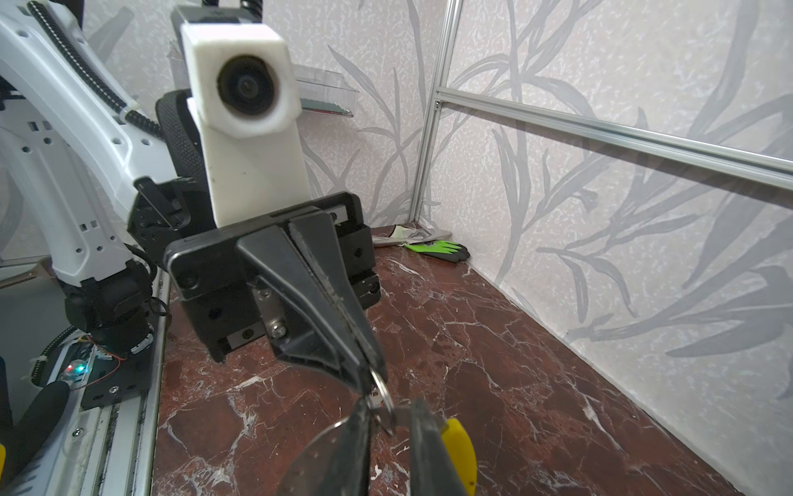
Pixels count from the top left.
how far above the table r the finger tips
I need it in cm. ~32.1 cm
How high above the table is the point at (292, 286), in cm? ~34.1 cm
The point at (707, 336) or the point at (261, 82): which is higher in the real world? the point at (261, 82)
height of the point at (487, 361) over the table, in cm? ~0.0 cm
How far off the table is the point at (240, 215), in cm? ~34.3 cm
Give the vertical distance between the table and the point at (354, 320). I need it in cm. ~34.0 cm
